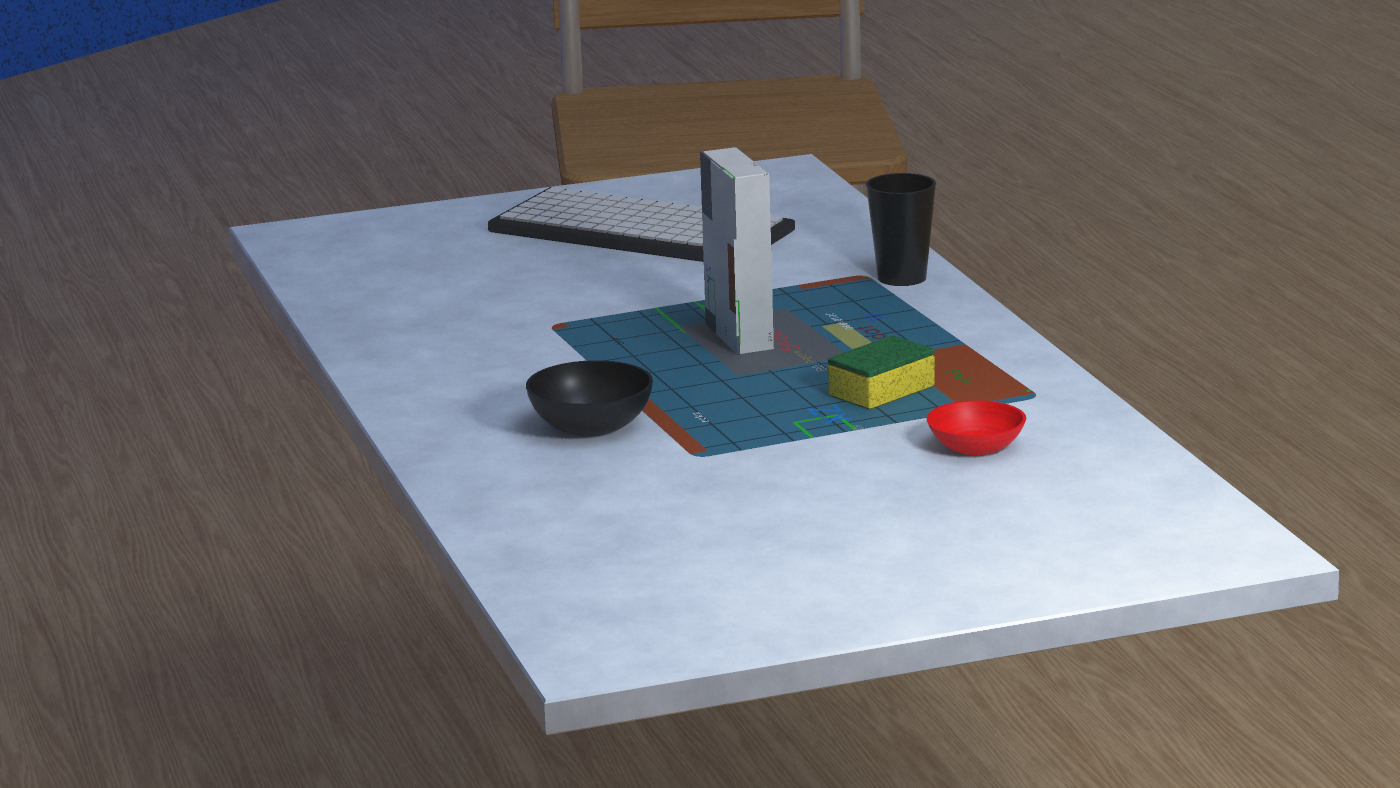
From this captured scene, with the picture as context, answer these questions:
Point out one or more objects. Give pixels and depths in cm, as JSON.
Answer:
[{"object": "cup", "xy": [901, 226], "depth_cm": 353.1}, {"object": "box", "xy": [737, 250], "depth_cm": 334.9}]

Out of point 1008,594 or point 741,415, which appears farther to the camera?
point 741,415

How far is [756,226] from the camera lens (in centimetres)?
334.7

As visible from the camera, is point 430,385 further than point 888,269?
No

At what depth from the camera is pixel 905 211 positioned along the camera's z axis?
11.561ft

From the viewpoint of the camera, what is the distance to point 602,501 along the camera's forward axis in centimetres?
305.2

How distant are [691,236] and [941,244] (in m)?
1.95

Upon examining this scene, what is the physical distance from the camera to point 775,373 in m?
3.33

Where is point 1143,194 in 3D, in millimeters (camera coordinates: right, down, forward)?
(728, -328, 5797)

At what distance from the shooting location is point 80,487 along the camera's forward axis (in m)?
4.74

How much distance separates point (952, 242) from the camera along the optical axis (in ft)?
18.36

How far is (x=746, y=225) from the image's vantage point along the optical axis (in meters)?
3.34

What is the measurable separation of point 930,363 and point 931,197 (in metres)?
0.31

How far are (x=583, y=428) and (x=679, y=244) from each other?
533 mm

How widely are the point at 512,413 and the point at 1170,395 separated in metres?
1.87

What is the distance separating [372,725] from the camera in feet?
13.21

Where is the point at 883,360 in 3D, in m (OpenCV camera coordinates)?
(0.169, -0.031, 3.250)

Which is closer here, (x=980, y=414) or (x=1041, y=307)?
(x=980, y=414)
